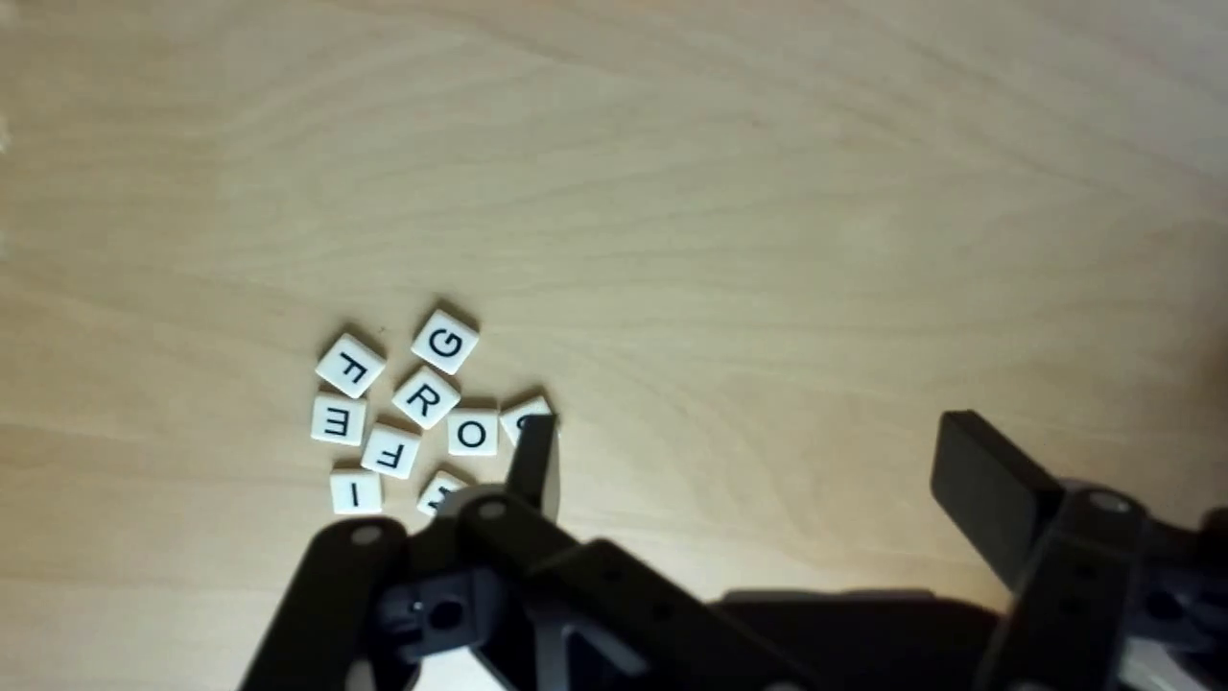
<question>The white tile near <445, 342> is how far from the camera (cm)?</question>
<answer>25.9</answer>
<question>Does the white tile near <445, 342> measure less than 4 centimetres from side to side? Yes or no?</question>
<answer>Yes.</answer>
